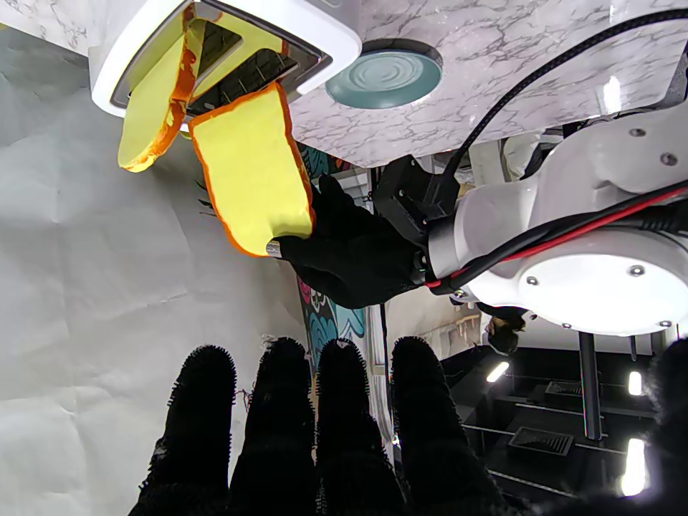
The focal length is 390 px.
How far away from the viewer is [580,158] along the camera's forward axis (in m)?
0.186

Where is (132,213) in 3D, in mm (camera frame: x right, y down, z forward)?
(-456, -95, 860)

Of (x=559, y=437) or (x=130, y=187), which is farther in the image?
(x=559, y=437)

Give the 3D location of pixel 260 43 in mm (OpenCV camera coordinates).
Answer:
(-54, -139, 257)

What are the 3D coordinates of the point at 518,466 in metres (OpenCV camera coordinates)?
(1.765, 2.104, 3.865)

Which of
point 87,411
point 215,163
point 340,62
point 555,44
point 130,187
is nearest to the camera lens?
point 340,62

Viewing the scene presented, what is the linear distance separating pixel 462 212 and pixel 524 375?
221.50 inches

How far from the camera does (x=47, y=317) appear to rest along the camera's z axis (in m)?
0.694

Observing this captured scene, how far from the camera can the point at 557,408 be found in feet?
15.904

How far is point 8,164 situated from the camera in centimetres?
72.0

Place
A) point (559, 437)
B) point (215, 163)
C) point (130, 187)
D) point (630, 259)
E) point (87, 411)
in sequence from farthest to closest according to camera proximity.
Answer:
point (559, 437) → point (130, 187) → point (87, 411) → point (215, 163) → point (630, 259)

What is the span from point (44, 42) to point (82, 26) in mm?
459

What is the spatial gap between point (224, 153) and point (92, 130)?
67.3cm

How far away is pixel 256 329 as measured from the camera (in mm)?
1006

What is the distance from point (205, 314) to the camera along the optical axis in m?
0.900

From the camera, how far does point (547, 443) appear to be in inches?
163.17

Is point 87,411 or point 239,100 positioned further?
point 87,411

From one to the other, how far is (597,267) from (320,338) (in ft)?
3.703

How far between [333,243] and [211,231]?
733 millimetres

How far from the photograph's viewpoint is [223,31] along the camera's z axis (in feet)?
0.810

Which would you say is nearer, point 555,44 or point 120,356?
point 555,44

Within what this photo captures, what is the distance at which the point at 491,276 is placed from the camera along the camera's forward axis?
0.719ft

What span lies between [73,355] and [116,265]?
0.191m
